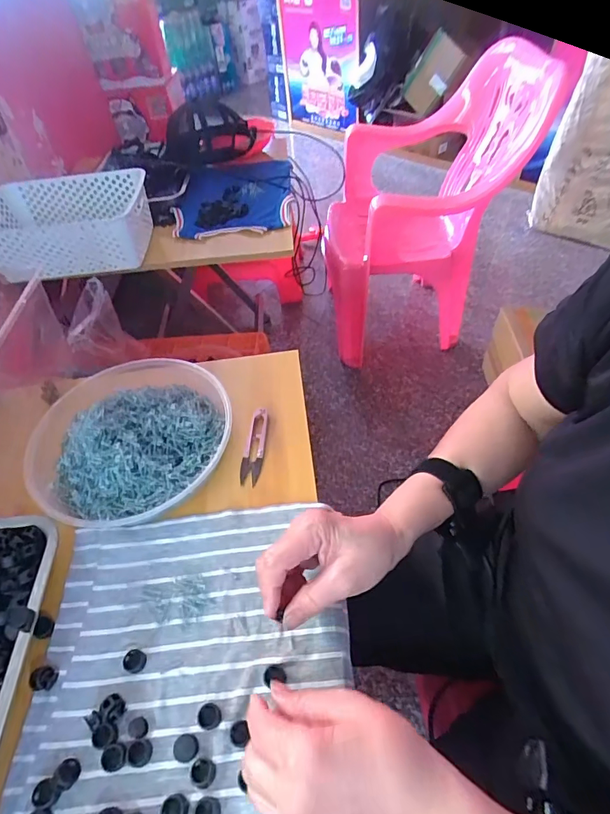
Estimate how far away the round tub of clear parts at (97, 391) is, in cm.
49.1
